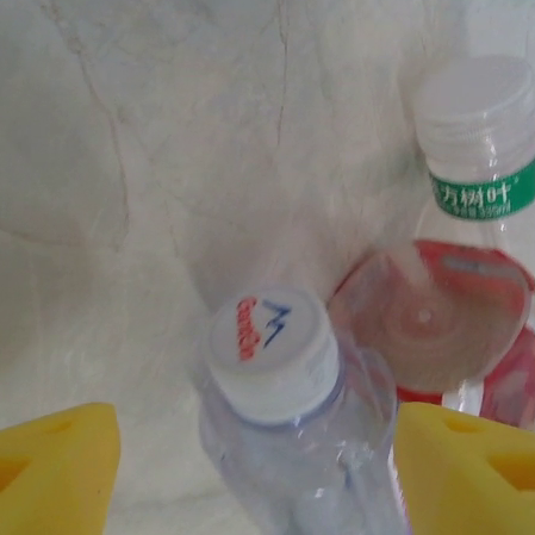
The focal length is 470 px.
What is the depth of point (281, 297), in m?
0.119
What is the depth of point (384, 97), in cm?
17.2
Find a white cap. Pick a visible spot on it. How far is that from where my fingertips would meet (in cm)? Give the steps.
Where the fingertips would meet: pixel (256, 427), depth ≈ 9.3 cm
White cap: pixel (272, 349), depth ≈ 10.8 cm
Forward = object depth − fingertip depth = 10.8 − 9.3 = 1.5 cm
Right of the fingertips ≈ 0.4 cm
Down from the fingertips ≈ -1.2 cm
Total distance = √(forward² + right² + down²) = √(1.5² + 0.4² + (-1.2)²) = 2.0 cm
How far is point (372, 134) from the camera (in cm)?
17.2
